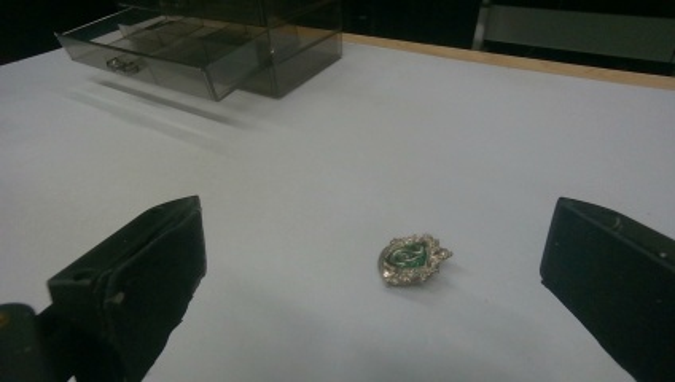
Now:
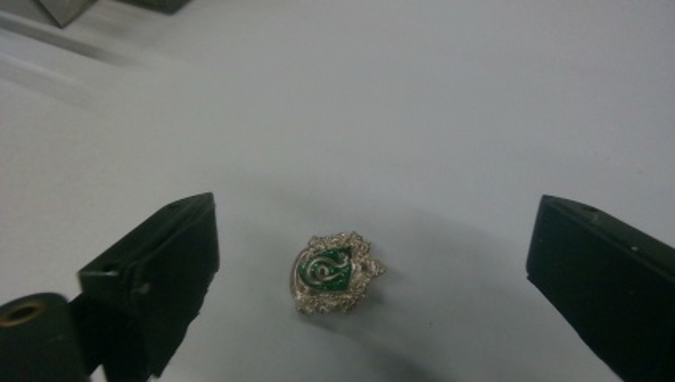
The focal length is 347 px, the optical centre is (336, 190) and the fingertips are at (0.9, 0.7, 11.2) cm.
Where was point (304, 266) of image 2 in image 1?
[389, 254]
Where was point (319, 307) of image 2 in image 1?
[403, 279]
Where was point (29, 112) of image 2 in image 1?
[182, 154]
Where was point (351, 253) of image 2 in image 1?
[425, 245]
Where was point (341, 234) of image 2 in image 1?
[416, 235]
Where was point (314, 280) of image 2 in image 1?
[398, 262]
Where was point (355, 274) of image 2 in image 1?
[430, 257]
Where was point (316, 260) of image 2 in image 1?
[398, 251]
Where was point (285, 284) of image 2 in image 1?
[374, 268]
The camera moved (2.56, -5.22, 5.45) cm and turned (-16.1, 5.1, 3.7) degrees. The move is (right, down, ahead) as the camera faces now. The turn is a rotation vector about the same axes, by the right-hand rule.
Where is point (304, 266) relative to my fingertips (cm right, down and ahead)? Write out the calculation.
In image 1: (389, 254)
Lens distortion: small
Without the rotation = (389, 254) rotated by (16.1, -5.1, -3.7) degrees = (358, 153)
Shift in y = 153 - 266 = -113 px
Pixels from centre = 153 - 190 = -37 px
Depth = (focal length * move down - pixels from centre * move ahead) / shift = (347 * (-5.22) - (-37) * 5.45) / (-113) = (-1811.34 - (-201.65)) / (-113) = -1609.69 / (-113) = 14.2 cm
Right of the camera = (x - centre x) * depth / focal length = (304 - 336) * 14.2 / 347 = -1.3 cm
Down from the camera = (y - centre y) * depth / focal length = (266 - 190) * 14.2 / 347 = 3.1 cm
Offset = (right, down, depth) - fingertips = (-1.3, 3.1, 14.2) - (0.9, 0.7, 11.2) = (-2.2, 2.4, 3.0) cm
Between the fingers? no
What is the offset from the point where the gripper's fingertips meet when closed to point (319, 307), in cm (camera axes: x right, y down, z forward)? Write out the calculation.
In image 1: (403, 279)
Lens distortion: small
Without the rotation = (403, 279) rotated by (16.1, -5.1, -3.7) degrees = (372, 176)
Shift in y = 176 - 307 = -131 px
Pixels from centre = 176 - 190 = -14 px
Depth = (focal length * move down - pixels from centre * move ahead) / shift = (347 * (-5.22) - (-14) * 5.45) / (-131) = (-1811.34 - (-76.3)) / (-131) = -1735.04 / (-131) = 13.2 cm
Right of the camera = (x - centre x) * depth / focal length = (319 - 336) * 13.2 / 347 = -0.6 cm
Down from the camera = (y - centre y) * depth / focal length = (307 - 190) * 13.2 / 347 = 4.5 cm
Offset = (right, down, depth) - fingertips = (-0.6, 4.5, 13.2) - (0.9, 0.7, 11.2) = (-1.5, 3.8, 2.0) cm
Between the fingers? no
